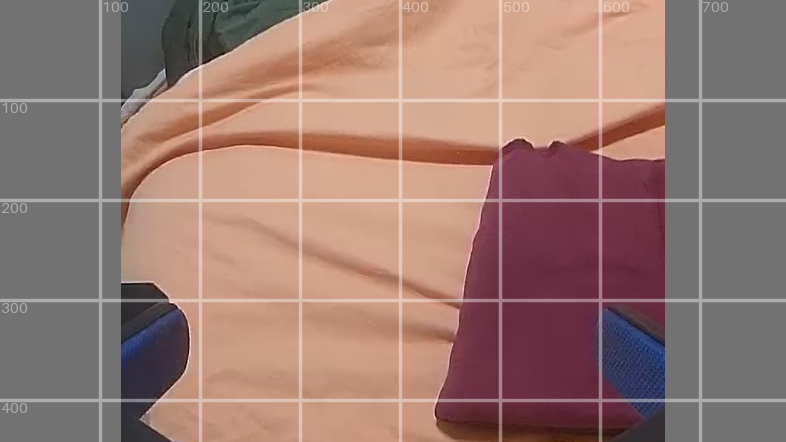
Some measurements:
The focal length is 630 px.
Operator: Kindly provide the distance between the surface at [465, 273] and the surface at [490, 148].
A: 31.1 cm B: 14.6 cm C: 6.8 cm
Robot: B
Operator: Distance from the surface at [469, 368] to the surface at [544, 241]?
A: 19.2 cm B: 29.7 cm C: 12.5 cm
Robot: C
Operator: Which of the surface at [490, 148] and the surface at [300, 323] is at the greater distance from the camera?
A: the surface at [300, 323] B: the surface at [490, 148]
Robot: B
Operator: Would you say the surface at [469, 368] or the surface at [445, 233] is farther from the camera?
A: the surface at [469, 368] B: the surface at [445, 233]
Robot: B
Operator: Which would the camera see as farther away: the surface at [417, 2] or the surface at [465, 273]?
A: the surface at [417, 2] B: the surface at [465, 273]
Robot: A
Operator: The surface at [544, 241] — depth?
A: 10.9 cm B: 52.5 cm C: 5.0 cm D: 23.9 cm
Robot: B
